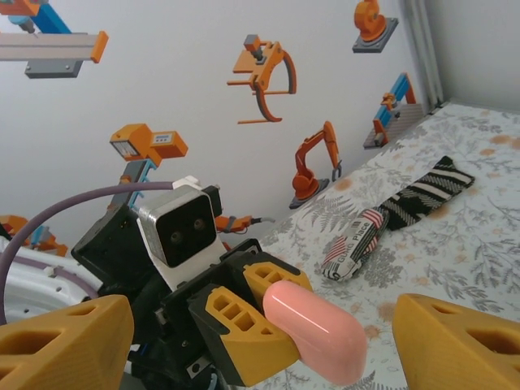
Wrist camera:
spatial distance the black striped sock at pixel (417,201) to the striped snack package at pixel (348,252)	0.162 meters
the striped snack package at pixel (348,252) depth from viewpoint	0.525 meters
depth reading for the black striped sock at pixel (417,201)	0.565 meters
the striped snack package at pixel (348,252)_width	0.057 meters
